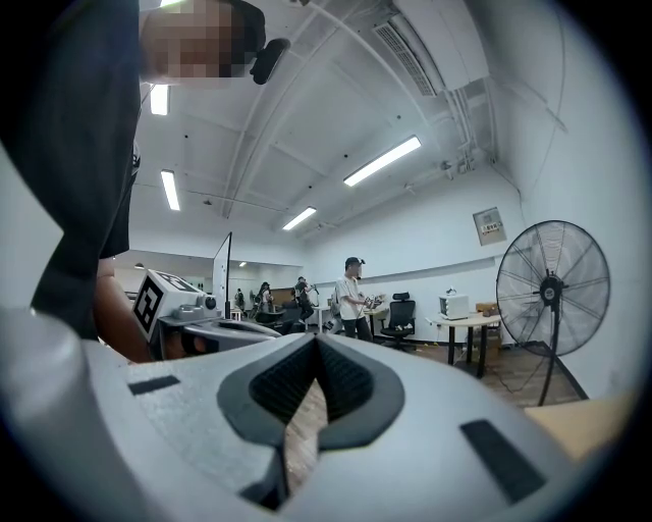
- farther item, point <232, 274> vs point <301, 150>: point <232, 274>
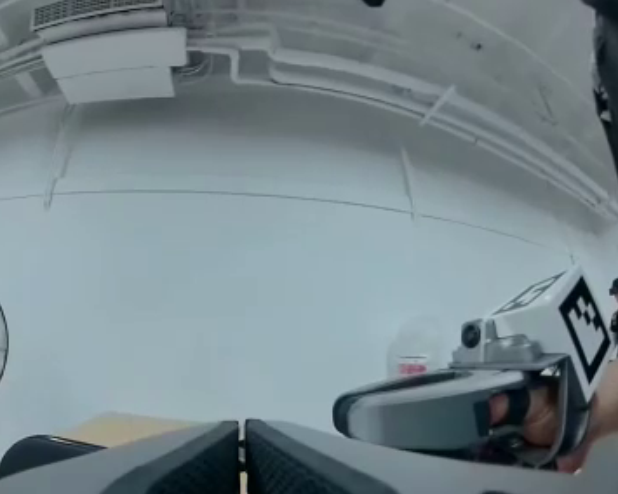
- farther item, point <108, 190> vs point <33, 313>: point <108, 190>
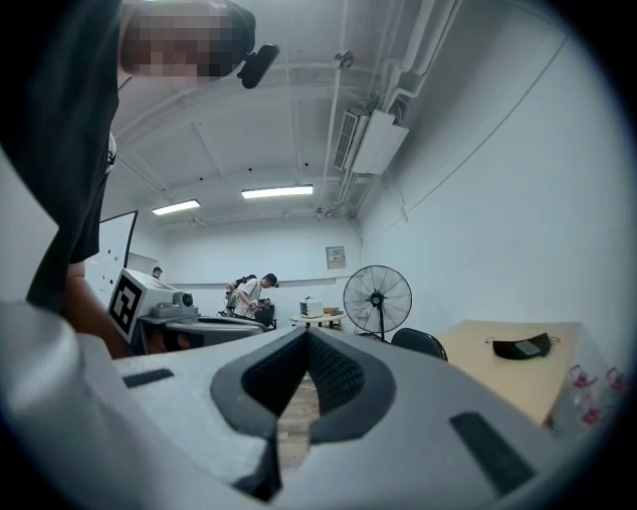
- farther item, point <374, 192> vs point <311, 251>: point <311, 251>
